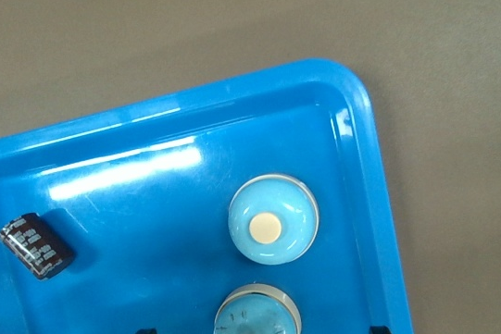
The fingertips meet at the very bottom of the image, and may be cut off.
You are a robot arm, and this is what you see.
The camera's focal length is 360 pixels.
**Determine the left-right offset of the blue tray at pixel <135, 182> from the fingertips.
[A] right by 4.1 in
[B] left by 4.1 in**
[B] left by 4.1 in

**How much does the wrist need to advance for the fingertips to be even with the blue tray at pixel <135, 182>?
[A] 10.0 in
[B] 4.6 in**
[B] 4.6 in

